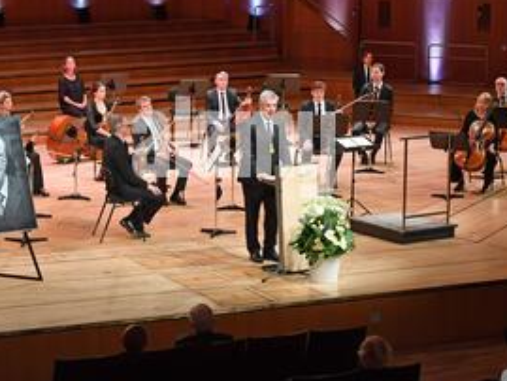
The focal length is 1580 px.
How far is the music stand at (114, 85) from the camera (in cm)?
1542.2
